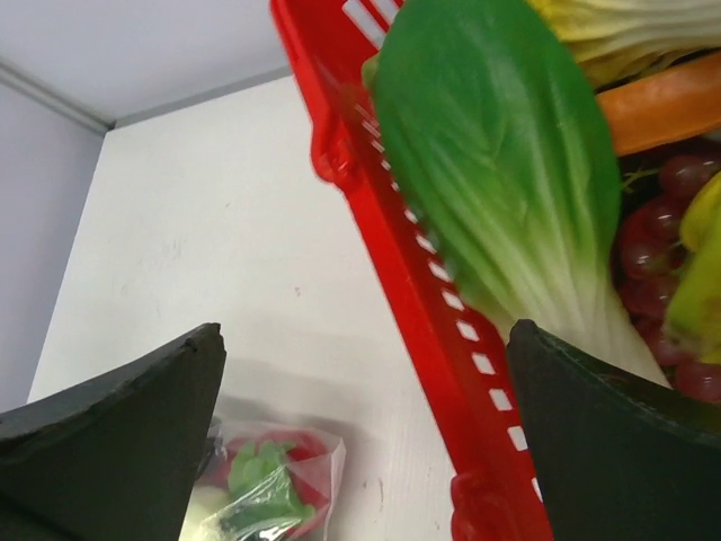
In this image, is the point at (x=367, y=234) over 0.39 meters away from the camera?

No

